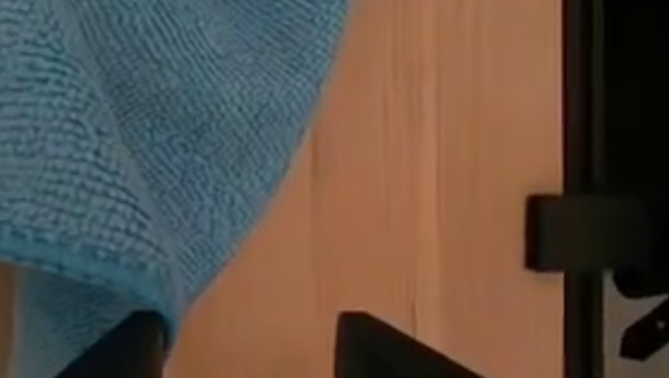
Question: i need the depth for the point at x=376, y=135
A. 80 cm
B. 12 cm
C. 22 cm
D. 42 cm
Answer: C.

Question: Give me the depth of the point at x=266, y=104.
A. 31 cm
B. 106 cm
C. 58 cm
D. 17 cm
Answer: D.

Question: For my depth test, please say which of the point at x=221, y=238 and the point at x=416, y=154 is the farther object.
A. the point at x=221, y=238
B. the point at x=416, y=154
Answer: B.

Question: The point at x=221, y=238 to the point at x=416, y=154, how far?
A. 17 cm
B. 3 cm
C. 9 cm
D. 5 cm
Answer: C.

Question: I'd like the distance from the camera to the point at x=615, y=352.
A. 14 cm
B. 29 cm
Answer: B.

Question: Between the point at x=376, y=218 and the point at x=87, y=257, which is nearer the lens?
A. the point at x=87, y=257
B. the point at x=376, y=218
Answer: A.

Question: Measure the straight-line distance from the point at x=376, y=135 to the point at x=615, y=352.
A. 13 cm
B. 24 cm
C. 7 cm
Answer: A.

